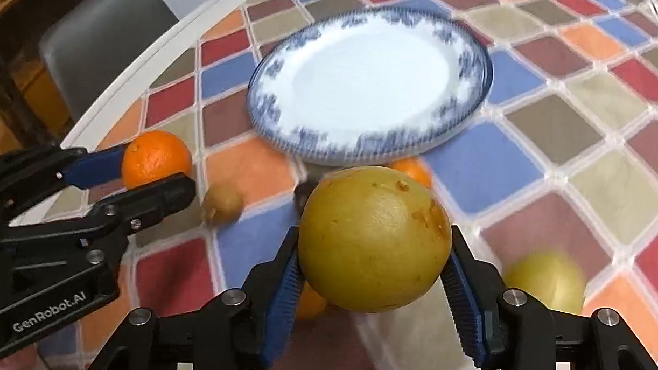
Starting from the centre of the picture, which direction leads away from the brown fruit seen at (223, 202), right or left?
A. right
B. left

A. right

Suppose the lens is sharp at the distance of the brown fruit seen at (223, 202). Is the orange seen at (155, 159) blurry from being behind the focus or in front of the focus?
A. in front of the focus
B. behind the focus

A. in front of the focus

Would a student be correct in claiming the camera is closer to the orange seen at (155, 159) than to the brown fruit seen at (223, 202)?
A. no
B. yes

B. yes

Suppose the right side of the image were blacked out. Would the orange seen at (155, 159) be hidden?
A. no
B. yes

A. no

